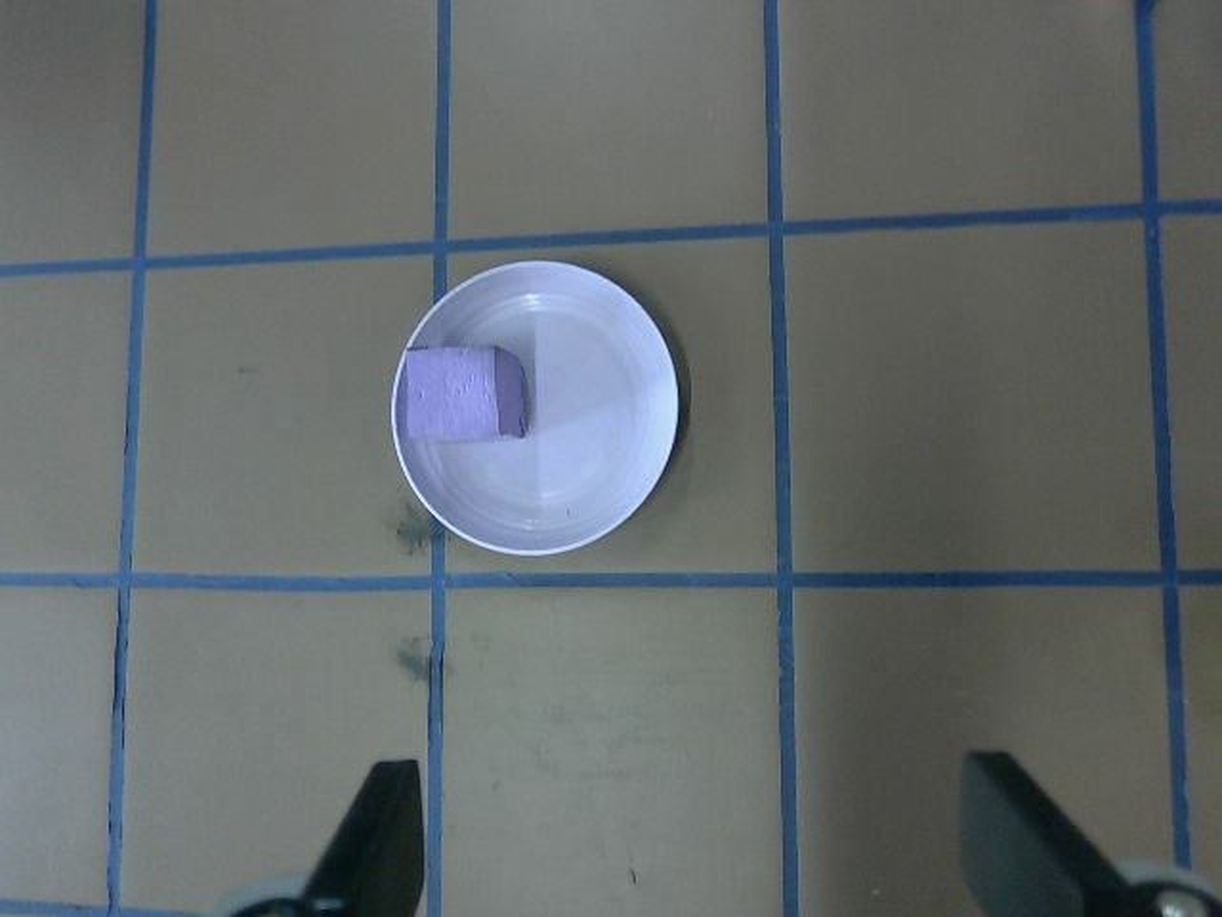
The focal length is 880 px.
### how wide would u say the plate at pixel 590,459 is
about 19.7 cm

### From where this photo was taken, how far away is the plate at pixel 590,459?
about 61.0 cm

